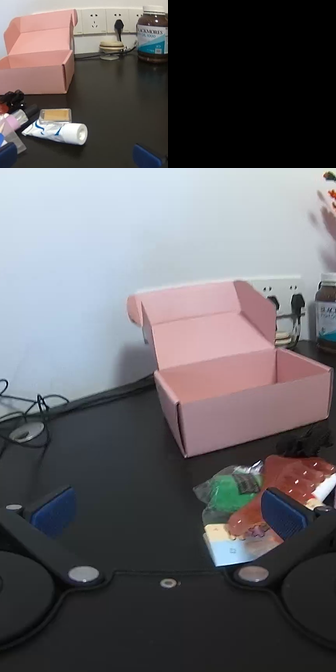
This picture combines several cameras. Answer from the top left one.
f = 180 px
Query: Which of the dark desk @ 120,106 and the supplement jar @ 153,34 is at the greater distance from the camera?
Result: the supplement jar
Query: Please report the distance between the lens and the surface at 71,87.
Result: 36.1 cm
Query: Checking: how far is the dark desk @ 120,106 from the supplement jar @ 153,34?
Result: 26.7 cm
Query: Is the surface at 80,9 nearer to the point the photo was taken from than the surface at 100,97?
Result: no
